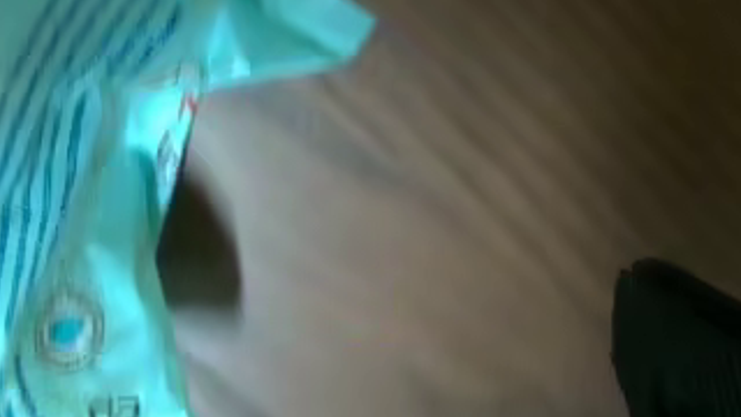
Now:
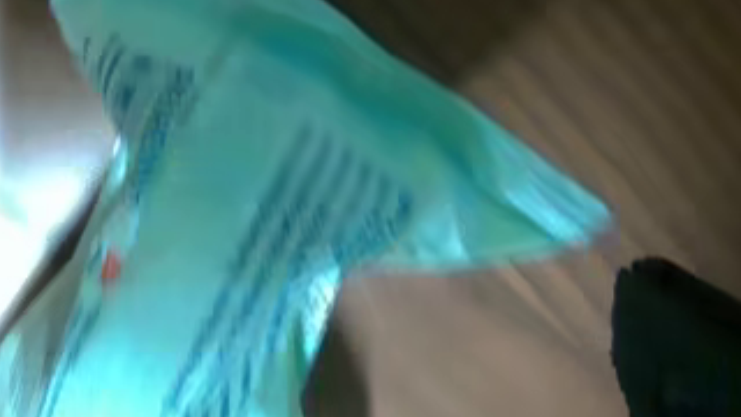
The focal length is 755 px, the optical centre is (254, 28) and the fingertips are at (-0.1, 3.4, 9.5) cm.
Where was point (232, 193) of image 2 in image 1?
[10, 9]
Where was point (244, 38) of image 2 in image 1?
out of view
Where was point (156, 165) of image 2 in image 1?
out of view
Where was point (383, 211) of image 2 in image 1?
[152, 24]
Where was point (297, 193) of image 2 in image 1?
[69, 6]
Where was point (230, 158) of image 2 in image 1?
out of view
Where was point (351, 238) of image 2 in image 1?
[118, 46]
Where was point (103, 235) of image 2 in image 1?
out of view
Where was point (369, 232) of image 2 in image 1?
[138, 43]
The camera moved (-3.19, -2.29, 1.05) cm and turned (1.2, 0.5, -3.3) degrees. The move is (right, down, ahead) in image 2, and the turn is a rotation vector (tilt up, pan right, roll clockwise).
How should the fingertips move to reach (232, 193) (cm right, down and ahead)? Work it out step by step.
In image 1: (10, 9)
Lens distortion: small
With the camera's turn undone = (10, 9) rotated by (-1.2, -0.5, 3.3) degrees = (4, 11)
Disparity in x = 4 − 232 = -228 px
Pixels from centre = 4 − 254 = -250 px
Depth = (focal length × move right − pixels from centre × move ahead) / disparity = (755 × (-3.19) − (-250) × 1.05) / (-228) = (-2408.45 − (-262.5)) / (-228) = -2145.95 / (-228) = 9.4 cm
Right of the camera = (x − centre x) × depth / focal length = (232 − 254) × 9.4 / 755 = -0.3 cm
Down from the camera = (y − centre y) × depth / focal length = (193 − 28) × 9.4 / 755 = 2.1 cm
From the fingertips = (right, down, depth) − fingertips = (-0.3, 2.1, 9.4) − (-0.1, 3.4, 9.5) = (-0.2, -1.3, -0.1) cm
Between the fingers? maybe
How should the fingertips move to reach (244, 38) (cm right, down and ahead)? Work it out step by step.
In image 1: out of view, so can't triangulate
Depth by eye ≈ 10.4 cm
Right of the camera = (x − centre x) × depth / focal length = (244 − 254) × 10.4 / 755 = -0.1 cm
Down from the camera = (y − centre y) × depth / focal length = (38 − 28) × 10.4 / 755 = 0.1 cm
From the fingertips = (right, down, depth) − fingertips = (-0.1, 0.1, 10.4) − (-0.1, 3.4, 9.5) = (0.0, -3.3, 0.9) cm
Between the fingers? no
